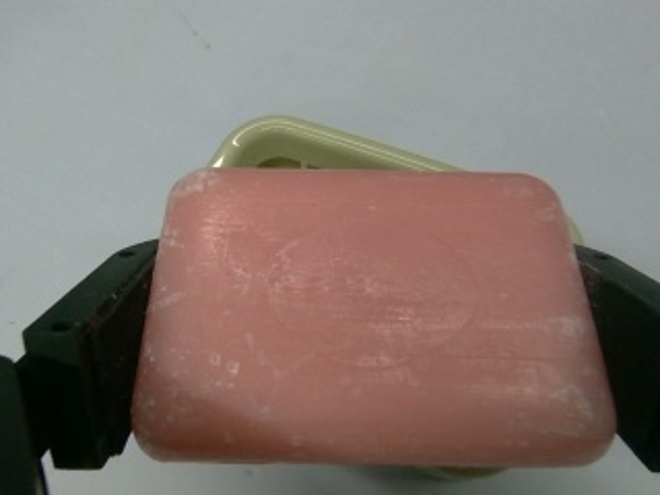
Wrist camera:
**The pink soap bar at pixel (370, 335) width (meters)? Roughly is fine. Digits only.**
0.05

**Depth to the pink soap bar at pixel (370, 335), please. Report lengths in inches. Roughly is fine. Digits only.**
3

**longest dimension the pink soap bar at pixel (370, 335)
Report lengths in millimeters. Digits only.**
71

